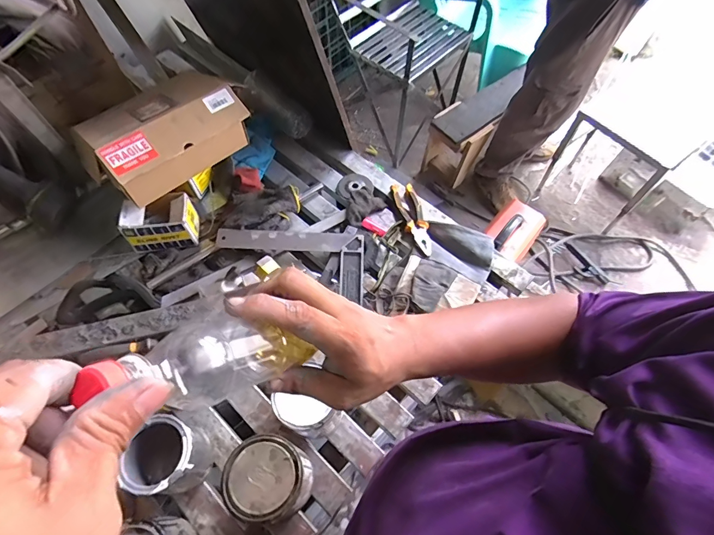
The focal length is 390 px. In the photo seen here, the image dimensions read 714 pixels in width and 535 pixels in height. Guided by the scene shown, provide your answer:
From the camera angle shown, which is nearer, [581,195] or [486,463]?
[486,463]

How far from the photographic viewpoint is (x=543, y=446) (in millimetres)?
342

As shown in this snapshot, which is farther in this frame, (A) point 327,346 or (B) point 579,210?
(B) point 579,210

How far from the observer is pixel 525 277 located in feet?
2.581

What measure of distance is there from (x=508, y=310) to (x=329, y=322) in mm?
222

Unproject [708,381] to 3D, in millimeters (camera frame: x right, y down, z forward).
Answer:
(211, 68, 226)

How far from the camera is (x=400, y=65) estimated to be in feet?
4.368

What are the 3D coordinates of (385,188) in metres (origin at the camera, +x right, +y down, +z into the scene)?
(0.065, -0.179, 0.903)

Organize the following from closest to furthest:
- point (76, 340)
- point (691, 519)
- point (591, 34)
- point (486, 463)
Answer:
point (691, 519) < point (486, 463) < point (76, 340) < point (591, 34)

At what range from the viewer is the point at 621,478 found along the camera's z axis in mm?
225

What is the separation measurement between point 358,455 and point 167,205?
2.015ft

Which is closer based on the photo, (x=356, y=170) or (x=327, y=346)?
(x=327, y=346)

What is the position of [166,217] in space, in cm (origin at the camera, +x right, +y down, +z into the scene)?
(-38.7, -10.0, 81.2)

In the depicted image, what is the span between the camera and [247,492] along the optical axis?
49.4 centimetres

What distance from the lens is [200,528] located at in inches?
23.04

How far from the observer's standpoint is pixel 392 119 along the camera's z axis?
1.880 metres

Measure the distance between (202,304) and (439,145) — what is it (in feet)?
4.061

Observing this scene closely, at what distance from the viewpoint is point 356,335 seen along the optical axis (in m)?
0.296

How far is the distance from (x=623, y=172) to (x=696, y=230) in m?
0.337

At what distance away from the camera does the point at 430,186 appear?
64.32 inches

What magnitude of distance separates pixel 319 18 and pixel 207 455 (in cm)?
169.9

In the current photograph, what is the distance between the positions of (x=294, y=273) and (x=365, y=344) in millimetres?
78

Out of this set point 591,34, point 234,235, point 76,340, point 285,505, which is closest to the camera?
point 285,505
